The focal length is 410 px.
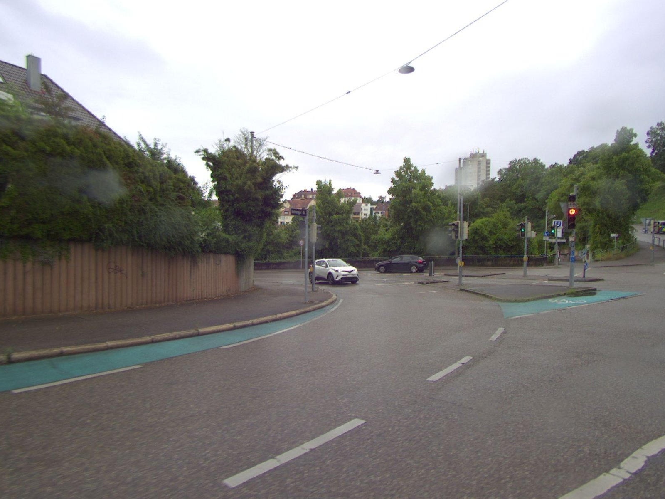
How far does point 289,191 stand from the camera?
13.0m

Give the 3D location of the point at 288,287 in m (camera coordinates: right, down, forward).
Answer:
(-2.12, 1.77, 19.41)

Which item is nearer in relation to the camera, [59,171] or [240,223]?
[59,171]

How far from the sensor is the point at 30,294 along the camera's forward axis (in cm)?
852

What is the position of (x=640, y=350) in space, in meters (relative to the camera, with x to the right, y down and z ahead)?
(4.70, 1.49, 6.48)

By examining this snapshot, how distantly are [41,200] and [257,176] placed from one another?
337 inches

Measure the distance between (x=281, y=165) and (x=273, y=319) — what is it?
8.73 m

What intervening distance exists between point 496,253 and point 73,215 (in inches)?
1338

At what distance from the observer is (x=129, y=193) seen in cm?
1005

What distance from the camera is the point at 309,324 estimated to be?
9.18 meters

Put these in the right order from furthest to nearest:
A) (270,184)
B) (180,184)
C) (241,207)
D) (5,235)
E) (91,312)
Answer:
(270,184) > (241,207) > (180,184) > (91,312) > (5,235)

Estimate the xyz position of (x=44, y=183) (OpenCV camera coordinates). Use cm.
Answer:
(-597, -132, 820)

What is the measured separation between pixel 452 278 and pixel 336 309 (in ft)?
43.8

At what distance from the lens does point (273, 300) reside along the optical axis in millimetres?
13488

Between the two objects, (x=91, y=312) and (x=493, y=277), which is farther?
(x=493, y=277)

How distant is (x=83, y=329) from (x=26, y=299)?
6.59 feet

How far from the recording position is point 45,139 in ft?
27.2

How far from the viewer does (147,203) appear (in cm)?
1063

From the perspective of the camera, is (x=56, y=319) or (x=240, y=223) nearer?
(x=56, y=319)

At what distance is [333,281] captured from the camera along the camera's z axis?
2463 centimetres

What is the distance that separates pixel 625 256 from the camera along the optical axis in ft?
113

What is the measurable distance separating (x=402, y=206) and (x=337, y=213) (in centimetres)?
707

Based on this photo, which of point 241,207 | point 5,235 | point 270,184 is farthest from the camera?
point 270,184
